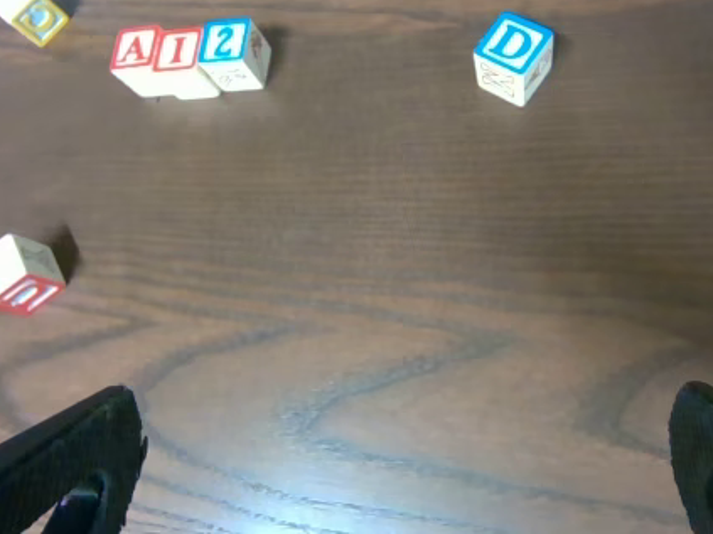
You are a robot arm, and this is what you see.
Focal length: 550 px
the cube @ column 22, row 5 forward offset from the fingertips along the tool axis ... 32 cm.
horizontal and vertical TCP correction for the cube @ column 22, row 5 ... 25 cm to the left / 6 cm up.
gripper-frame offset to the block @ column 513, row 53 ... 6 cm to the right / 4 cm up / 21 cm forward.
